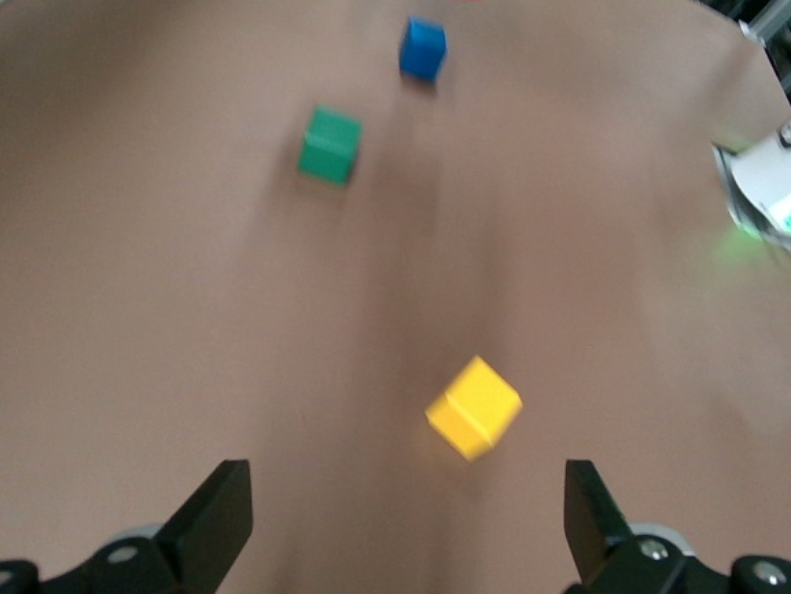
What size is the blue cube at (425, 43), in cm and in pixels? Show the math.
Physical size ≈ 6.8 cm
Endpoints: (414, 76), (432, 23)
Size in the image = √((432 − 414)² + (76 − 23)²) = 56 px
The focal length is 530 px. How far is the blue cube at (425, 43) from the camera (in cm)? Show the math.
Depth = focal length × physical size / size in the image = 530 × 6.8 / 56 = 64.4 cm
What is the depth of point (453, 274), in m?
0.55
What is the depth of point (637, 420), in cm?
53.4
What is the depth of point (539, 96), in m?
0.79
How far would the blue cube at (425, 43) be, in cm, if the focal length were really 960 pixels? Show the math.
Depth = focal length × physical size / size in the image = 960 × 6.8 / 56 = 116.6 cm
